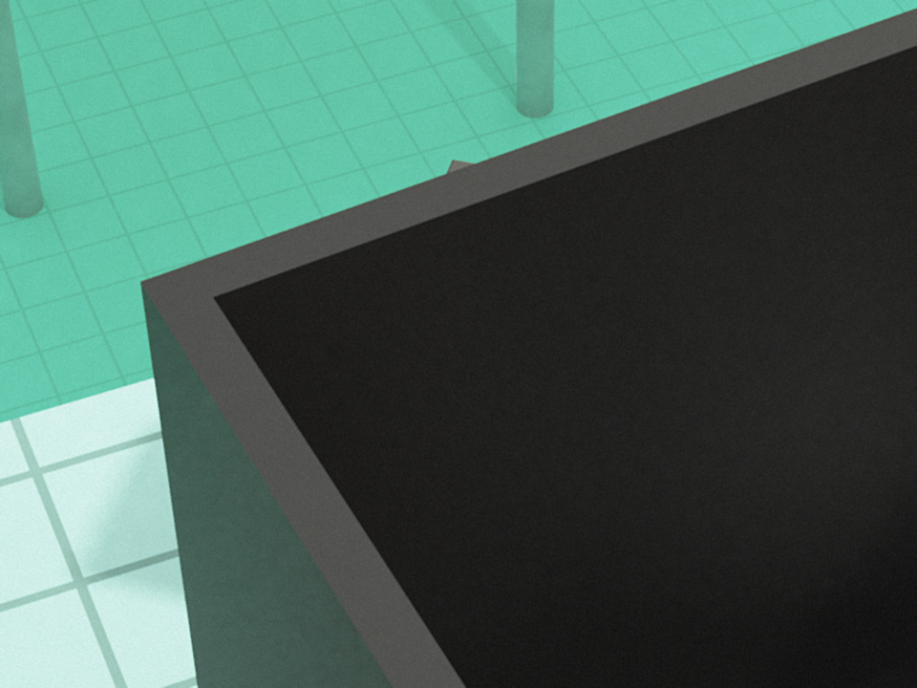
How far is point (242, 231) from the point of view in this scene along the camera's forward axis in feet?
6.201

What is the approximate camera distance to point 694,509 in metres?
0.618

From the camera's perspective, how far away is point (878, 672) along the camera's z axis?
70.6 centimetres

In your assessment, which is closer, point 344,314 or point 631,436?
point 344,314

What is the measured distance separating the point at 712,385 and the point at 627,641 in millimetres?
81

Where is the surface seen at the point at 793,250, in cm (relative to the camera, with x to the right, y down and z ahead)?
(7.2, -2.0, 57.3)

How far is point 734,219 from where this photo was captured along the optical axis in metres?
0.557

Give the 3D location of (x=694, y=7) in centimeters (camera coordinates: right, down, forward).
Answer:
(18.1, -25.8, 206.1)

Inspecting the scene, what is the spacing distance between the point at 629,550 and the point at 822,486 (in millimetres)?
53

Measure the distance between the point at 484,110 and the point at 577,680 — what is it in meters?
1.361

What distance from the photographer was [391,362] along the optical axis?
21.08 inches

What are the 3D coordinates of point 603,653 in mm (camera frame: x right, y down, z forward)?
(34, 74, 639)

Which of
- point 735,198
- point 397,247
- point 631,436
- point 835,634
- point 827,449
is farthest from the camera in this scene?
point 835,634

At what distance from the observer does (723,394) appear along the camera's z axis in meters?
0.595

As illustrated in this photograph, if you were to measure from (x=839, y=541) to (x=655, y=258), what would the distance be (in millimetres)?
132

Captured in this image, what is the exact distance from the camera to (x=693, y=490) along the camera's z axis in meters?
0.613

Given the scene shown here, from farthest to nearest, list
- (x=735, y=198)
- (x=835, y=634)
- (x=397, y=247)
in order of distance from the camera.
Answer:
(x=835, y=634), (x=735, y=198), (x=397, y=247)

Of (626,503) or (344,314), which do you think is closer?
(344,314)

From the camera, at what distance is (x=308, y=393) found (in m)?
0.530

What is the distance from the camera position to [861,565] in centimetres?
66.8

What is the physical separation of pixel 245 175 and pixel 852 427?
1336mm

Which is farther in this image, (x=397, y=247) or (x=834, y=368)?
(x=834, y=368)

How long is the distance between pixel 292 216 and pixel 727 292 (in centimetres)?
134.2
